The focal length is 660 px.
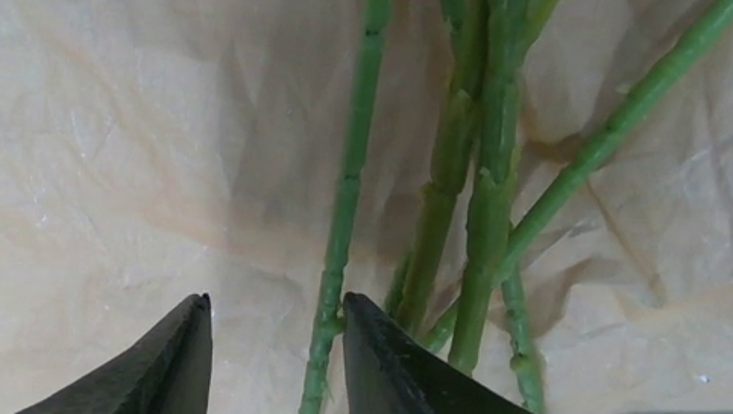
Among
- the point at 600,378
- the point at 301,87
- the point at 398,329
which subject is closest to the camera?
the point at 398,329

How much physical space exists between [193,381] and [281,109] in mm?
59

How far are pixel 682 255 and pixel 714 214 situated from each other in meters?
0.011

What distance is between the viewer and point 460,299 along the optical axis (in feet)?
0.443

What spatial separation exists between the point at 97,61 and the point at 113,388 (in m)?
0.082

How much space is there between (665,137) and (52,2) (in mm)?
126

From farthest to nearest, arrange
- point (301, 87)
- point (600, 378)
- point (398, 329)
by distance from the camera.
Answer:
1. point (600, 378)
2. point (301, 87)
3. point (398, 329)

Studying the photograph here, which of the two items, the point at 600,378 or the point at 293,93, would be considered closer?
the point at 293,93

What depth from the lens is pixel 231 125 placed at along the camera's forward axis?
14.3cm

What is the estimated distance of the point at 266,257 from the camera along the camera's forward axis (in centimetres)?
16.1

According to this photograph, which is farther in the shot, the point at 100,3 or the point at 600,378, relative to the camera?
the point at 600,378

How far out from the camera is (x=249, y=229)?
6.19 inches

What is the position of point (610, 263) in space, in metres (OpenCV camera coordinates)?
(0.051, 0.012, 0.146)

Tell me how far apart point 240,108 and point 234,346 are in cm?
7.0

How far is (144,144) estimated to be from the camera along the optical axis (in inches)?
5.83

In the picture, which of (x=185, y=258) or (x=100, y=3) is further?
(x=185, y=258)

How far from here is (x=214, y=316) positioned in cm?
17.3

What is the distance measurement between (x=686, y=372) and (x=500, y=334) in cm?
3.9

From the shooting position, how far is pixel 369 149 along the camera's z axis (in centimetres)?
14.1

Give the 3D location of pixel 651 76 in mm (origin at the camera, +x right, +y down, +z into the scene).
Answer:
(51, -24, 128)

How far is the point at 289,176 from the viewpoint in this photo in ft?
0.482

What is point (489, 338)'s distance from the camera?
0.522ft

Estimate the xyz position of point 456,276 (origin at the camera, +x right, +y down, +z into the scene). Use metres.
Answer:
(0.019, 0.015, 0.148)
